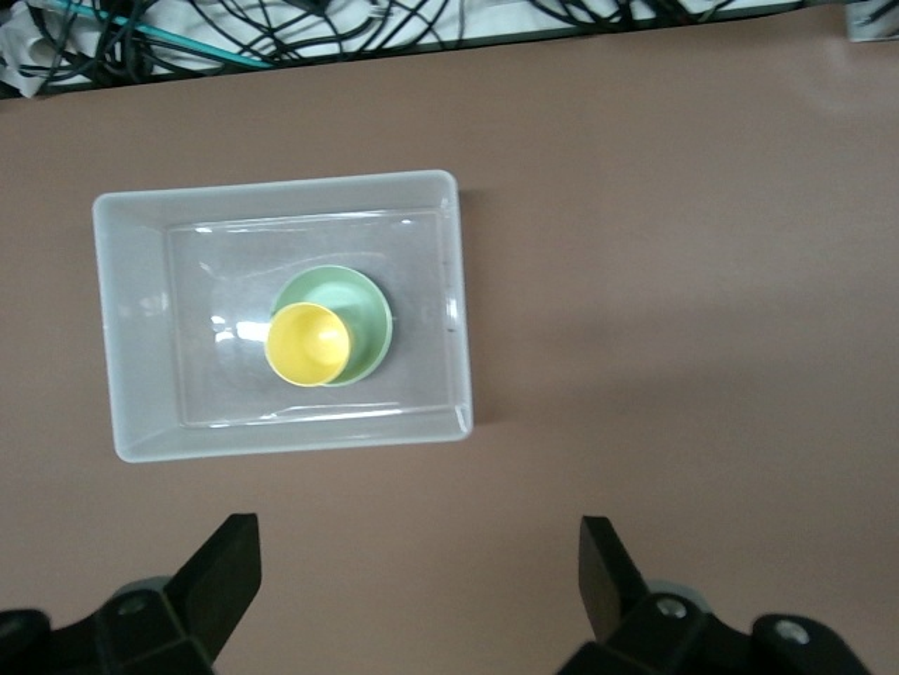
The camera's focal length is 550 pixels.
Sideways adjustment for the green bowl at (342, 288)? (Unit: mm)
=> Roughly 109 mm to the left for the green bowl at (342, 288).
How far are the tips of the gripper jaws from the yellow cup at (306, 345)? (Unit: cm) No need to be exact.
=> Distance is 38 cm.
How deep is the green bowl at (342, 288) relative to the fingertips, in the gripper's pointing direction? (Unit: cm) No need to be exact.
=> Roughly 42 cm ahead of the tips.
